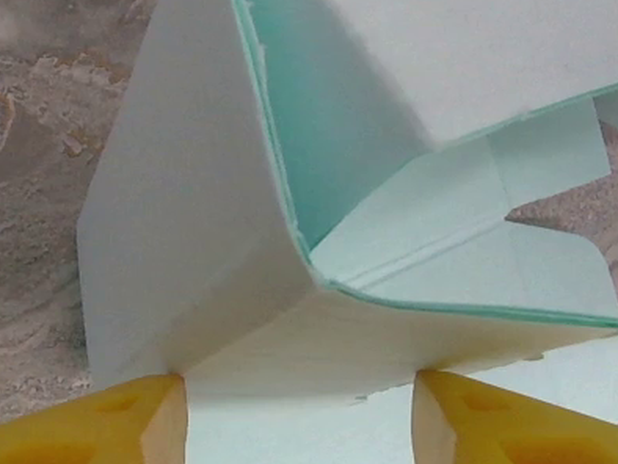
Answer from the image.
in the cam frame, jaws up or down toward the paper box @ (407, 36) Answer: up
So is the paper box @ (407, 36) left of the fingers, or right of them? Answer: right
